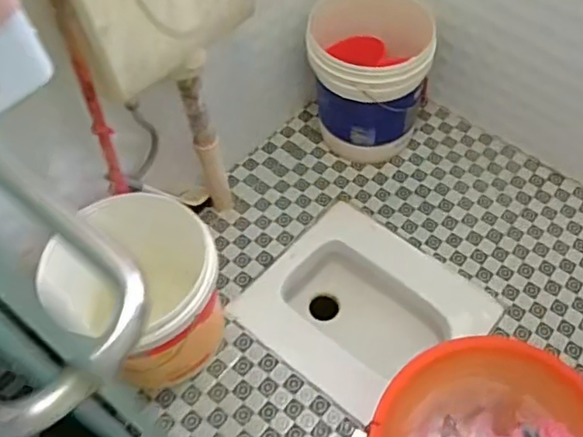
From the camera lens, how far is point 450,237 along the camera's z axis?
155.1 centimetres

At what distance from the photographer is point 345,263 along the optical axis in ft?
5.343

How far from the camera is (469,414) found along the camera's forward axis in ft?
4.206

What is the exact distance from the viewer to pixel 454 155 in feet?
5.609

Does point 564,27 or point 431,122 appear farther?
point 431,122

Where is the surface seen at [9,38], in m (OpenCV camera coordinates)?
(-0.376, -0.246, 0.883)

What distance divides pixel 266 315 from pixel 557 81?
3.198 ft

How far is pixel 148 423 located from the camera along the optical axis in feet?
4.387

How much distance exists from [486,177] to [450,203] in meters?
0.147

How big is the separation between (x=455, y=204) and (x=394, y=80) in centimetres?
39.0

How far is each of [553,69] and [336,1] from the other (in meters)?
0.604

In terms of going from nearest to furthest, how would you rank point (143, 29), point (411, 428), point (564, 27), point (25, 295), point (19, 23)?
point (25, 295)
point (19, 23)
point (143, 29)
point (411, 428)
point (564, 27)

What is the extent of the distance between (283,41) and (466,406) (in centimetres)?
99.4

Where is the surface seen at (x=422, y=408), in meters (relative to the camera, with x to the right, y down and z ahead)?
(0.275, 0.393, 1.249)

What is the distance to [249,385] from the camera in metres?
1.385

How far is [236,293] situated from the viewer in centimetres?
151.5

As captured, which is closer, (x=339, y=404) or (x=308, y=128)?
(x=339, y=404)

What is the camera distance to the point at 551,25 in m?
1.448

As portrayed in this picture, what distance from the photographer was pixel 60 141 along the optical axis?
49.45 inches

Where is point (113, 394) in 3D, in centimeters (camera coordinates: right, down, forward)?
(-35.1, 35.5, 131.2)

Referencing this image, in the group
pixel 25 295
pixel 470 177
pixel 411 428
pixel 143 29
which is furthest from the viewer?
pixel 470 177

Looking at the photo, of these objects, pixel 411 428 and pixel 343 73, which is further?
pixel 343 73

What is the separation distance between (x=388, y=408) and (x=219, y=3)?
2.756 ft
